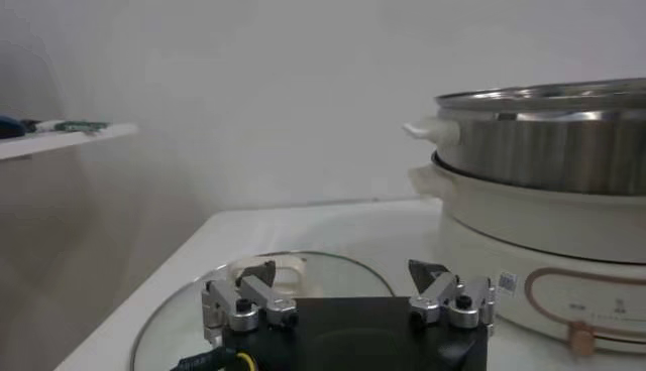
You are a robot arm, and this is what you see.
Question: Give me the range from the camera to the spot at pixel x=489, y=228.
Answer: It's 12.4 inches away.

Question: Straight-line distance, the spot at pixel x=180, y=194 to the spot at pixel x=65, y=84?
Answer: My estimate is 12.6 inches.

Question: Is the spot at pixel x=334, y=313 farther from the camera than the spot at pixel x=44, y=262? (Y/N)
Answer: N

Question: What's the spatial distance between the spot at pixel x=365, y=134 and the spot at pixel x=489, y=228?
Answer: Around 15.7 inches.

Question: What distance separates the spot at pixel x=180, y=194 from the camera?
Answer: It's about 29.2 inches away.

